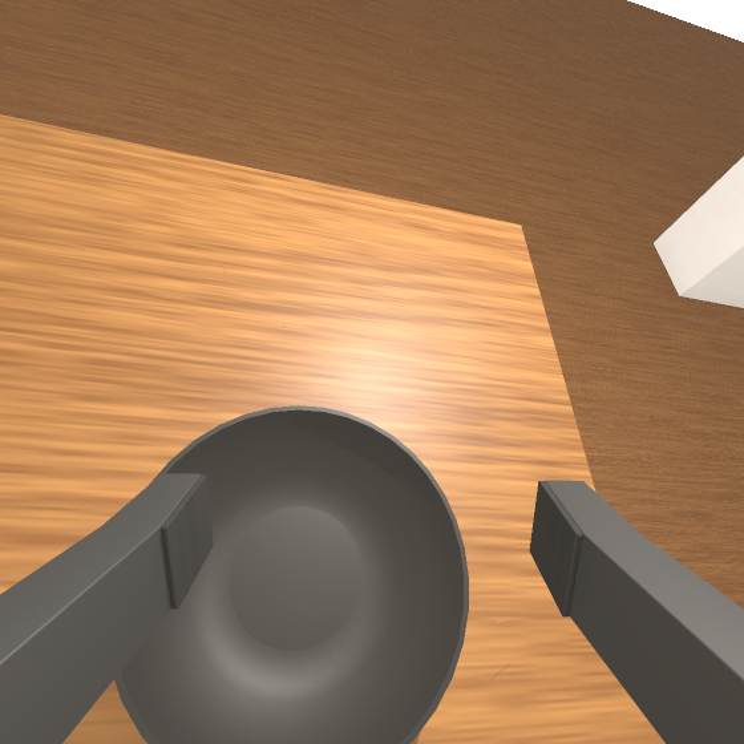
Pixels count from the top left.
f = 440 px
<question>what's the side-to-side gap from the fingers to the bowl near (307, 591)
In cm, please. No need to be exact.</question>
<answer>left by 4 centimetres</answer>
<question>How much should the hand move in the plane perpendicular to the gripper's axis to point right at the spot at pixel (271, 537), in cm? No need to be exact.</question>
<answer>left by 6 centimetres, down by 11 centimetres</answer>
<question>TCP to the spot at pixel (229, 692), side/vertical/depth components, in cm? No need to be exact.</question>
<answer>left by 7 centimetres, down by 15 centimetres, forward by 7 centimetres</answer>
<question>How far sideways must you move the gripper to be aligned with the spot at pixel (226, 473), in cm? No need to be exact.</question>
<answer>left by 9 centimetres</answer>
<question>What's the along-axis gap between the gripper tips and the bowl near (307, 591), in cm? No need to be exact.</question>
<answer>roughly 12 centimetres</answer>
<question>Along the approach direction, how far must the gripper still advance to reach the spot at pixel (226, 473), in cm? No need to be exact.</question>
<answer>roughly 14 centimetres</answer>
